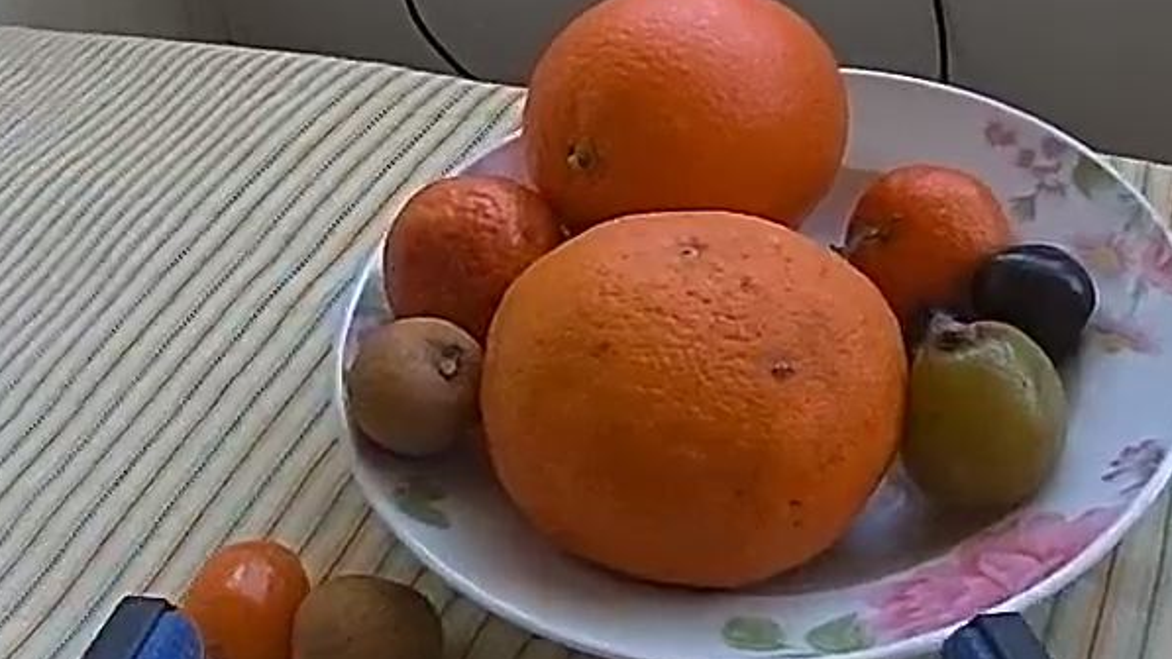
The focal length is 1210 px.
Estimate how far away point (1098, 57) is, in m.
0.47
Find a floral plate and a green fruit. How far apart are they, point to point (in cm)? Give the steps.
Floral plate: pixel (1123, 446), depth: about 19.9 cm
Green fruit: pixel (986, 410), depth: about 19.8 cm
Difference across the image: about 2.9 cm
Depth difference = 19.9 - 19.8 = 0.1 cm
Distance = sqrt(difference across the image^2 + depth difference^2) = sqrt(2.9^2 + 0.1^2) = 2.9 cm
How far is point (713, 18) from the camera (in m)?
0.24
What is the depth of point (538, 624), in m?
0.18
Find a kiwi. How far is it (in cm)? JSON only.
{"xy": [368, 642], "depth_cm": 20.4}
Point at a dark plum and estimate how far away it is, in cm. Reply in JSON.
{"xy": [1039, 303], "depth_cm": 22.7}
